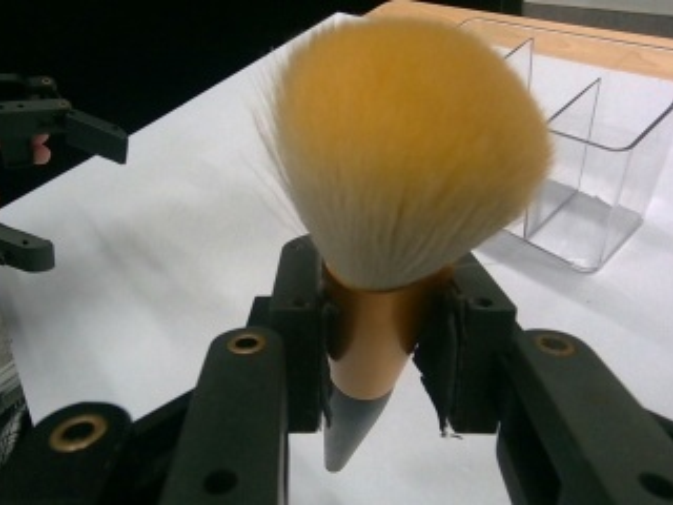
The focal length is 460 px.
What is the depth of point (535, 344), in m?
0.072
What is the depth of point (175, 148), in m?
0.471
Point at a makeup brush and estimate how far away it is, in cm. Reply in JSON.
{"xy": [411, 144], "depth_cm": 6.1}
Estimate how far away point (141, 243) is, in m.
0.382
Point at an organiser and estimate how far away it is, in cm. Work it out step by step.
Position in the image: (608, 85)
Edges: (547, 252), (582, 36)
Size in pixels = sqrt((582 - 547)^2 + (252 - 36)^2) = 219 px
Actual size ≈ 11.8 cm
Distance = focal length * actual size / size in pixels = 460 * 11.8 / 219 = 24.8 cm
